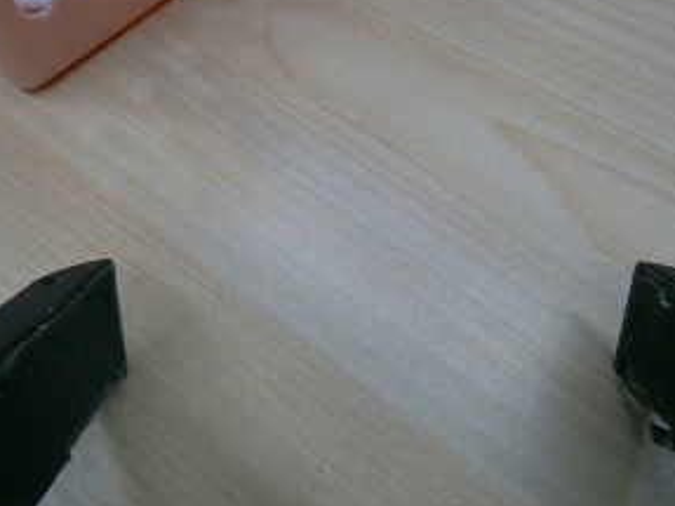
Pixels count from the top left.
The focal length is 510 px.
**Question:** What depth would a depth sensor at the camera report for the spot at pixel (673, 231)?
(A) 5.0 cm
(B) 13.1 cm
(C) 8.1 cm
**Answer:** B

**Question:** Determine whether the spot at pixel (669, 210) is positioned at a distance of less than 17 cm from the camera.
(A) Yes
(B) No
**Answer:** A

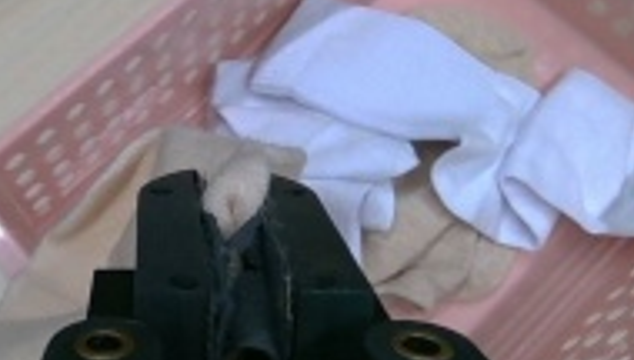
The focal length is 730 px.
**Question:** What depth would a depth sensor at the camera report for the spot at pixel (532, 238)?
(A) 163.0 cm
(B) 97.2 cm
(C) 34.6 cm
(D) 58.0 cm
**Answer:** C

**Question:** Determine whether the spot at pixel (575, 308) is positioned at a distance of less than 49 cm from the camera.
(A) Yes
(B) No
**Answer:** A

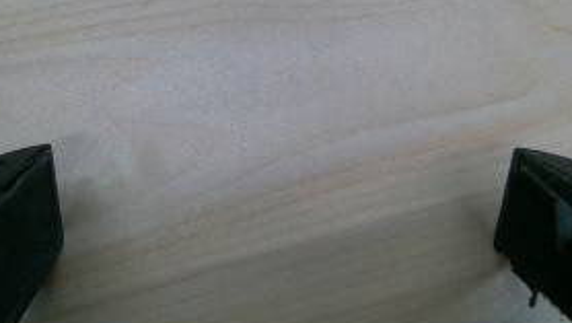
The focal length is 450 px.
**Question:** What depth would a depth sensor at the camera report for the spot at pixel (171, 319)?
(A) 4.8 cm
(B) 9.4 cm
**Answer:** B

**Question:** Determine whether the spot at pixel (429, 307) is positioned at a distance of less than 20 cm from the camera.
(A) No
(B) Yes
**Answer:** B

